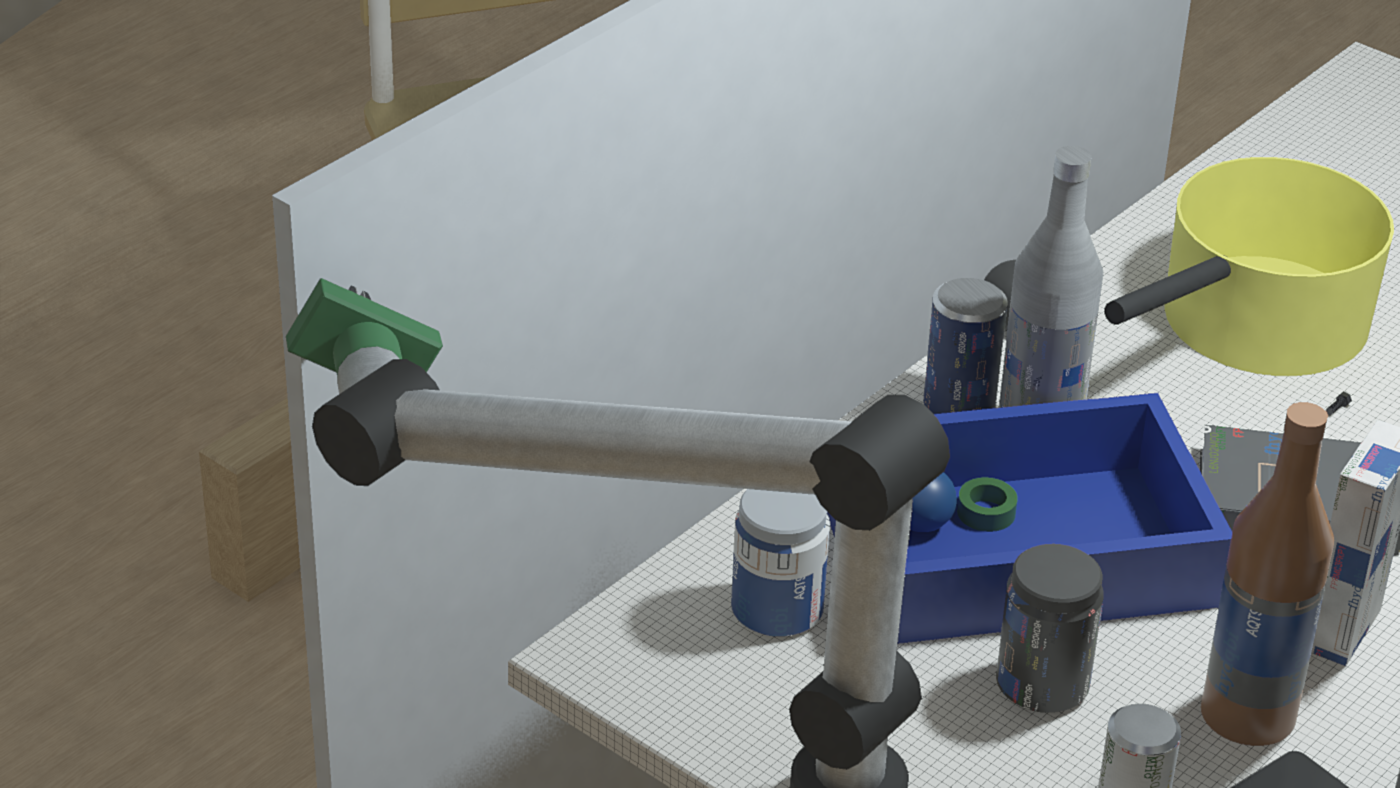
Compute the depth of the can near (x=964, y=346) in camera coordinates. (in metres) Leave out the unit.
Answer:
2.51
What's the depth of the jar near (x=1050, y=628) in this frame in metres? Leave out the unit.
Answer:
2.21
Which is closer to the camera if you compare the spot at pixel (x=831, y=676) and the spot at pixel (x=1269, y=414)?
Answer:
spot at pixel (x=831, y=676)
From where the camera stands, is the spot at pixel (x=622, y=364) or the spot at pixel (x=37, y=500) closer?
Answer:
spot at pixel (x=622, y=364)
